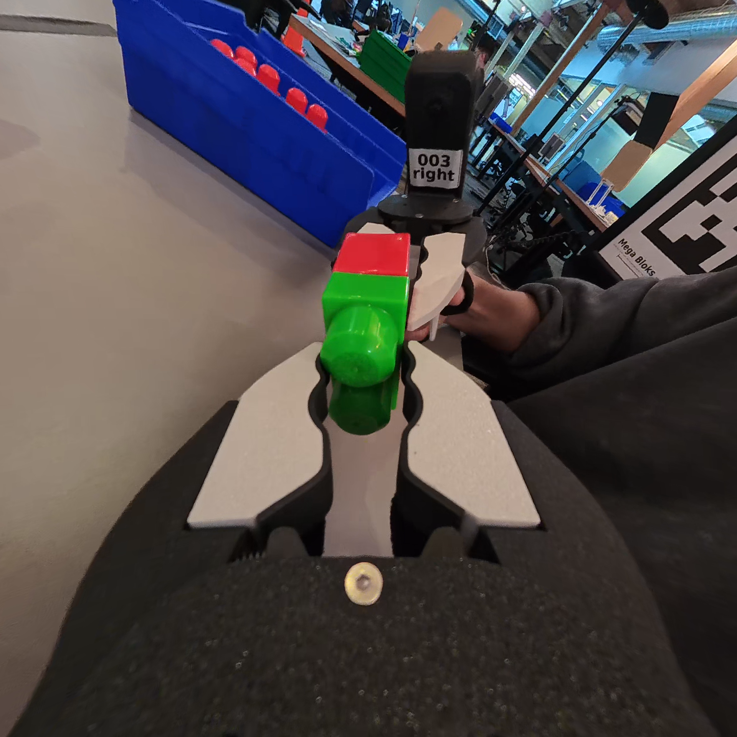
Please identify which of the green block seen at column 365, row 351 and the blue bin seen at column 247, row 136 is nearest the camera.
The green block.

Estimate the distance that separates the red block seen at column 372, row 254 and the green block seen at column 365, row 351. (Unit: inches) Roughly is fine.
~2 inches.

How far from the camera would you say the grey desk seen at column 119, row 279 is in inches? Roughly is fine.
~9 inches.

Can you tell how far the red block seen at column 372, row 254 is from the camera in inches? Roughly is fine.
~5 inches.

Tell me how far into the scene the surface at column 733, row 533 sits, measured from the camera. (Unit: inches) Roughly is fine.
~8 inches.

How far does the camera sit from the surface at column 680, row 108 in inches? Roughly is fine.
~110 inches.

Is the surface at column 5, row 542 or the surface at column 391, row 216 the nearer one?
The surface at column 5, row 542.

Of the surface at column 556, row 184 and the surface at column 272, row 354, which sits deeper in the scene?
The surface at column 556, row 184.

